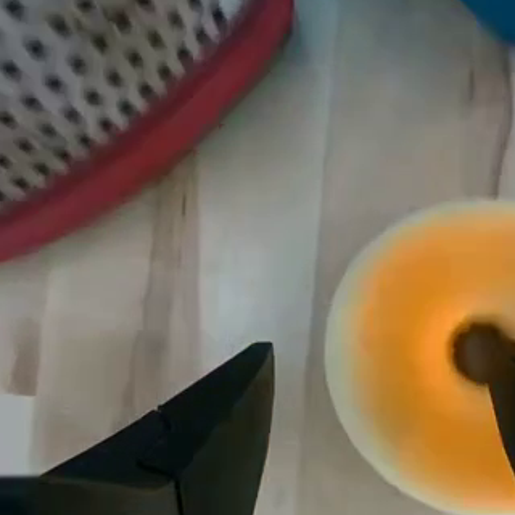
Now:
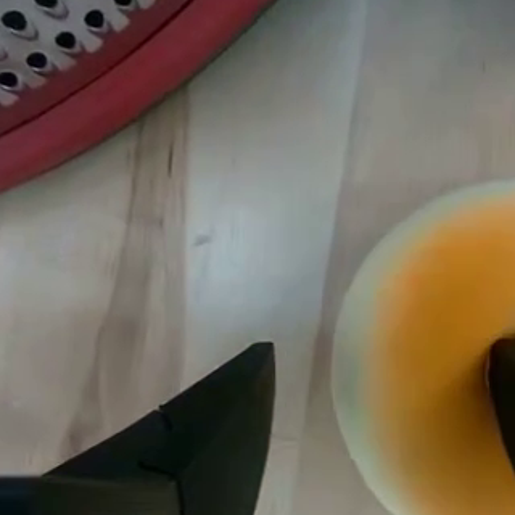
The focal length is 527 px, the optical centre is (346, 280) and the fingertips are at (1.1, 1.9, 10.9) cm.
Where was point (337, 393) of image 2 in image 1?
[333, 391]
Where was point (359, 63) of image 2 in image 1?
[328, 120]
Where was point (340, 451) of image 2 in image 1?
[343, 443]
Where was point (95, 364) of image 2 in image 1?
[131, 377]
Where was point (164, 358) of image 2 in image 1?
[186, 368]
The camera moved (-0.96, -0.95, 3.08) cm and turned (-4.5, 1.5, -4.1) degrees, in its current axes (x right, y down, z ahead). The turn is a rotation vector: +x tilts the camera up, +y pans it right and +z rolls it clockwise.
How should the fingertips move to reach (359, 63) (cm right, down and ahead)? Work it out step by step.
In image 1: (328, 120)
Lens distortion: small
Without the rotation = (328, 120) rotated by (4.5, -1.5, 4.1) degrees = (327, 72)
Parallax in x = 327 - 359 = -32 px
Pixels from centre = 327 - 346 = -19 px
Depth = (focal length * move right - pixels from centre * move ahead) / parallax = (527 * (-0.96) - (-19) * 3.08) / (-32) = (-505.92 - (-58.52)) / (-32) = -447.4 / (-32) = 14.0 cm
Right of the camera = (x - centre x) * depth / focal length = (359 - 346) * 14.0 / 527 = 0.3 cm
Down from the camera = (y - centre y) * depth / focal length = (63 - 280) * 14.0 / 527 = -5.8 cm
From the fingertips = (right, down, depth) - fingertips = (0.3, -5.8, 14.0) - (1.1, 1.9, 10.9) = (-0.8, -7.7, 3.1) cm
Would the fingertips close on that exact spot? no
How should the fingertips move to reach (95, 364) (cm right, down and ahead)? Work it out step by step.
In image 1: (131, 377)
Lens distortion: small
Without the rotation = (131, 377) rotated by (4.5, -1.5, 4.1) degrees = (112, 320)
Parallax in y = 320 - 364 = -44 px
Pixels from centre = 320 - 280 = 40 px
Depth = (focal length * move down - pixels from centre * move ahead) / parallax = (527 * (-0.95) - 40 * 3.08) / (-44) = (-500.65 - 123.2) / (-44) = -623.85 / (-44) = 14.2 cm
Right of the camera = (x - centre x) * depth / focal length = (95 - 346) * 14.2 / 527 = -6.8 cm
Down from the camera = (y - centre y) * depth / focal length = (364 - 280) * 14.2 / 527 = 2.3 cm
From the fingertips = (right, down, depth) - fingertips = (-6.8, 2.3, 14.2) - (1.1, 1.9, 10.9) = (-7.9, 0.4, 3.3) cm
Would the fingertips close on that exact spot? no
